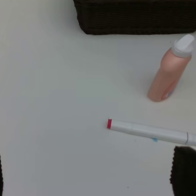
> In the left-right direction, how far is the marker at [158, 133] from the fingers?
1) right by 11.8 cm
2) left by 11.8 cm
1)
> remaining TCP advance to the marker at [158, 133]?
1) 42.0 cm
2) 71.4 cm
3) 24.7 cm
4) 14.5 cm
3)
